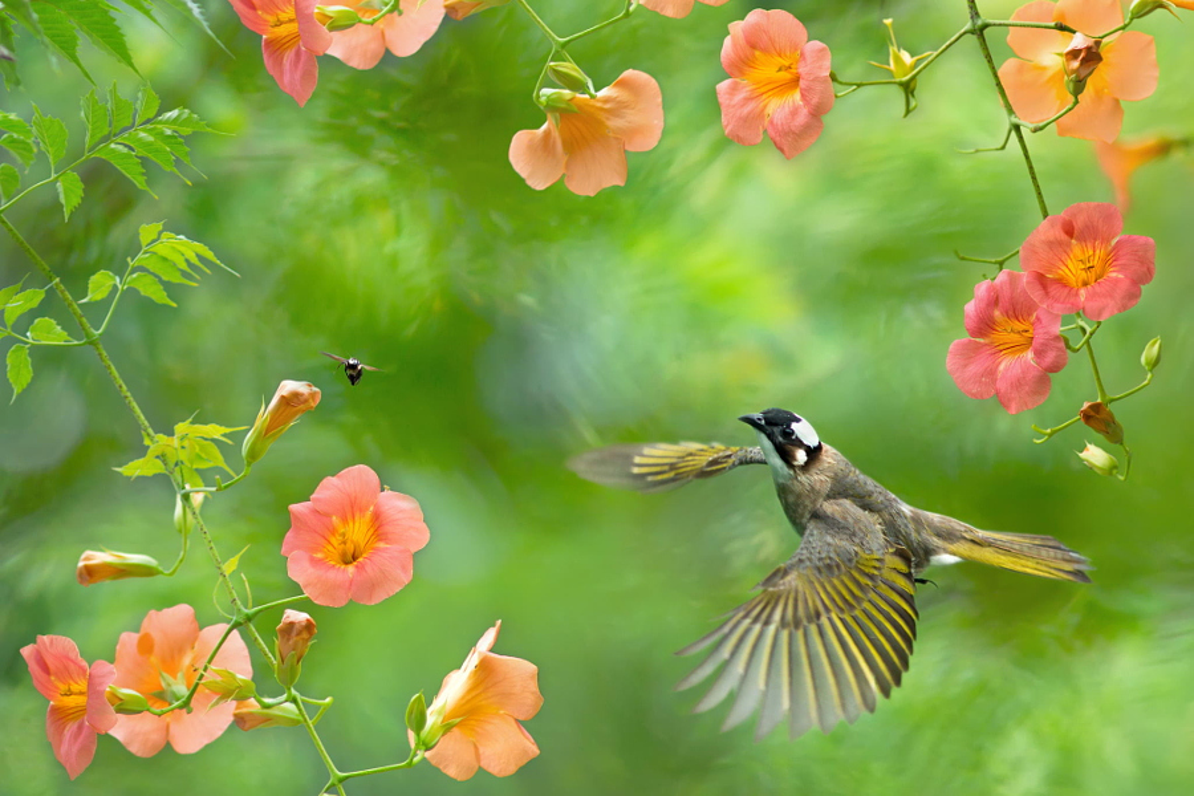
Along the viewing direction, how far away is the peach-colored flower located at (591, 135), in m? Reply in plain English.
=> Looks like 0.52 m.
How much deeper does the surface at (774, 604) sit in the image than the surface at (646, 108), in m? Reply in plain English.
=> I'd say 0.08 m.
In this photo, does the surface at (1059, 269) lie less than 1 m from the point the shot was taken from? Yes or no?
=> yes
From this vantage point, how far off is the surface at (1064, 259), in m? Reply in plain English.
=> About 0.45 m.
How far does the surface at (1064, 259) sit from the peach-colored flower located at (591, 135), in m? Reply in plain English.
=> Best guess: 0.19 m.
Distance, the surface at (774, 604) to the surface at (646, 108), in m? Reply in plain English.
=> Estimated: 0.23 m.
